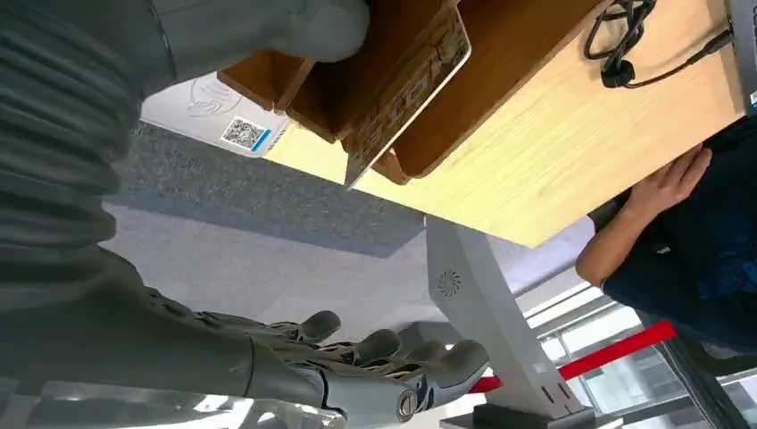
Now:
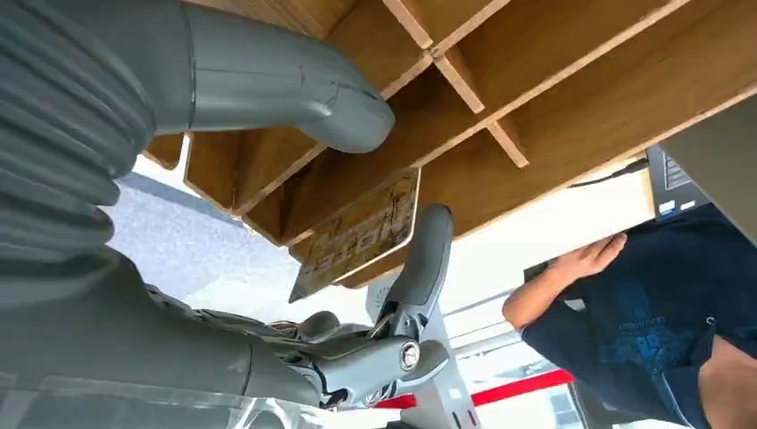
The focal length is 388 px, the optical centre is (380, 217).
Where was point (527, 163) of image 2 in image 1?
out of view
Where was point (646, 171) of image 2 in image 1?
[730, 48]
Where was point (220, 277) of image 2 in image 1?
[282, 293]
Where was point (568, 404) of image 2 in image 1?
[665, 371]
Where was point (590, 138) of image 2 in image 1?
out of view
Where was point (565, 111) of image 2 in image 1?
out of view
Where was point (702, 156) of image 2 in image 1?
out of view
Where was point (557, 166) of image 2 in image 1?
out of view
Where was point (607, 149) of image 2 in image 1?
out of view
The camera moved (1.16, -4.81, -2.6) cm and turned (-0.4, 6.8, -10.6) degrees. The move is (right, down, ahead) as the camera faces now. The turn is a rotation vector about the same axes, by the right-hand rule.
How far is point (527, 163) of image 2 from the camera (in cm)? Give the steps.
Match in image 1: out of view, so can't triangulate
Estimated depth: about 14.1 cm
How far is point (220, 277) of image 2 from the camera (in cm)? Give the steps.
Match in image 1: (282, 293)
Lens distortion: small
Corrected for the turn = (282, 293) rotated by (0.4, -6.8, 10.6) degrees = (219, 269)
Disparity in y = 269 - 277 = -8 px, too small to triangulate
Estimated depth: about 217.5 cm
